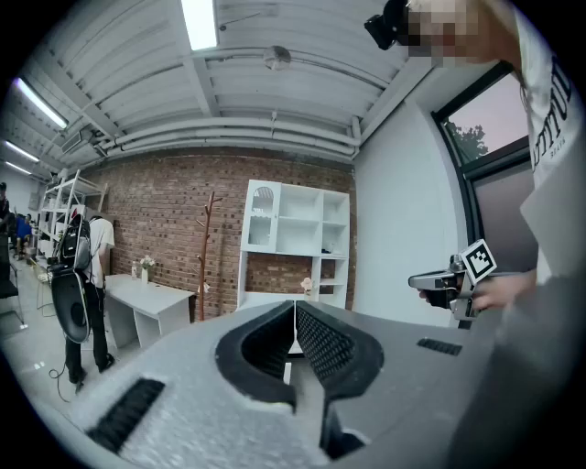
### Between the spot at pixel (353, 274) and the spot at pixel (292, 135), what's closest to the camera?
spot at pixel (292, 135)

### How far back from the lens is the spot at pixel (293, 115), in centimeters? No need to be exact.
145

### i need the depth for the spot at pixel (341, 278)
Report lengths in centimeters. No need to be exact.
135

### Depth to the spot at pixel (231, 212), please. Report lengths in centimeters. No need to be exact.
147

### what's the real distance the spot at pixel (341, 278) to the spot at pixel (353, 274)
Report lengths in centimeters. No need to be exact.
38

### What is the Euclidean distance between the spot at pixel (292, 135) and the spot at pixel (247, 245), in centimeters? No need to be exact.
130

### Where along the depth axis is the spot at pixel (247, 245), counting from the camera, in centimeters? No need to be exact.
114

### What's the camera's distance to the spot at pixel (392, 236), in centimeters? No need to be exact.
118

